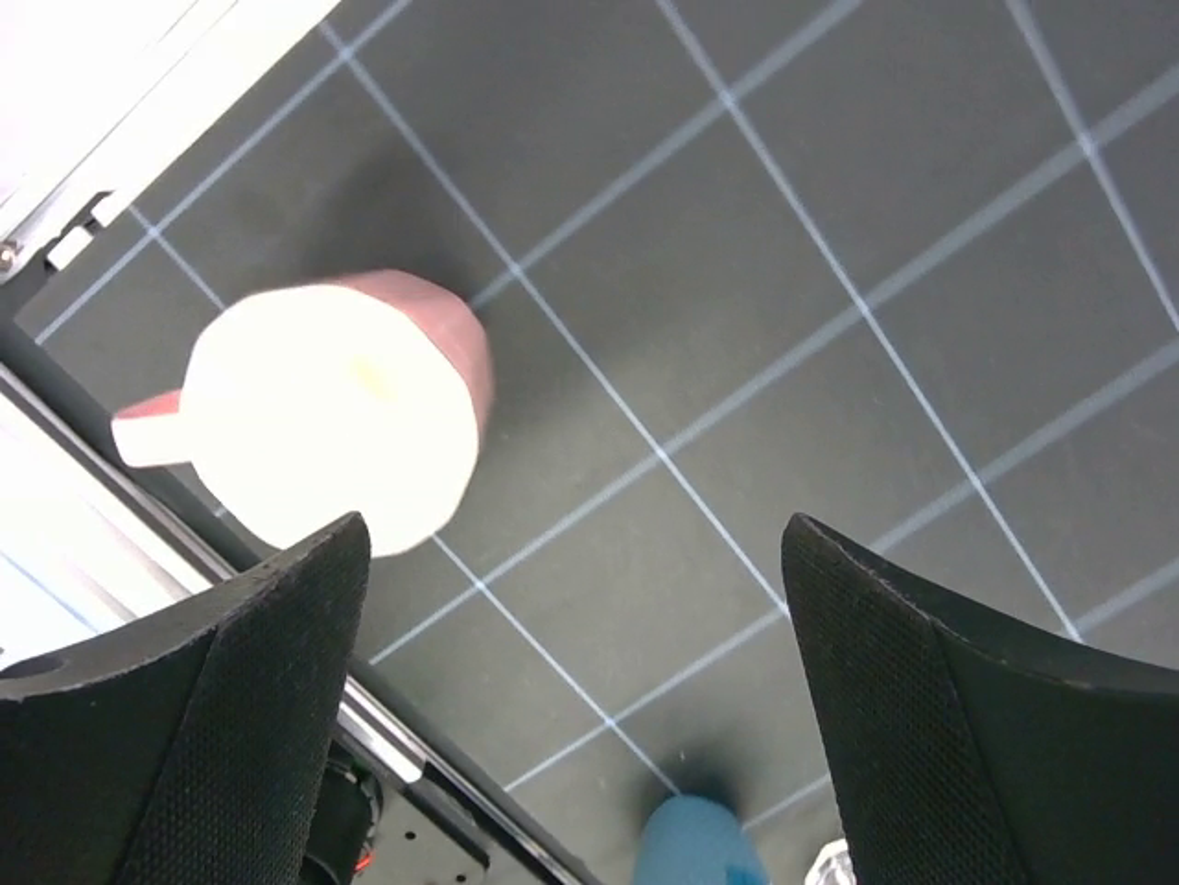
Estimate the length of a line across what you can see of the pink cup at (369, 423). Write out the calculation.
Physical size ≈ 8.2 cm
Opposite edges: (203, 330), (471, 481)
Size in pixels = sqrt((471 - 203)^2 + (481 - 330)^2) = 308 px
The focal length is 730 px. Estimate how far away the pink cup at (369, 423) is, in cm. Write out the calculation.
Distance from the camera = focal length * physical size / size in pixels = 730 * 8.2 / 308 = 19.4 cm
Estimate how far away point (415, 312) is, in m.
0.206
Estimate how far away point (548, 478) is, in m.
0.334
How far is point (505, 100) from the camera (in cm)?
28.4
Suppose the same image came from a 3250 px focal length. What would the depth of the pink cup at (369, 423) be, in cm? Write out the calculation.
Distance from the camera = focal length * physical size / size in pixels = 3250 * 8.2 / 308 = 86.5 cm
